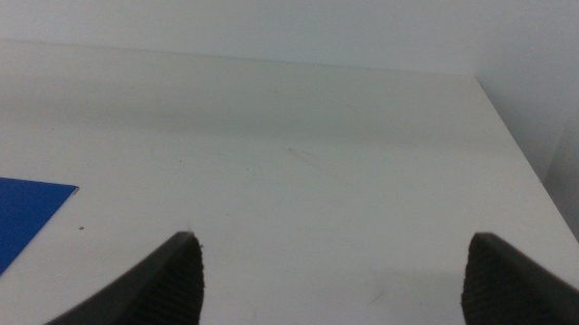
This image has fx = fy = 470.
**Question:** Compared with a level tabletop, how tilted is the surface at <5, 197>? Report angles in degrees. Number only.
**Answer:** 0

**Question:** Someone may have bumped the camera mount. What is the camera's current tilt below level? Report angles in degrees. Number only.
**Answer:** 33

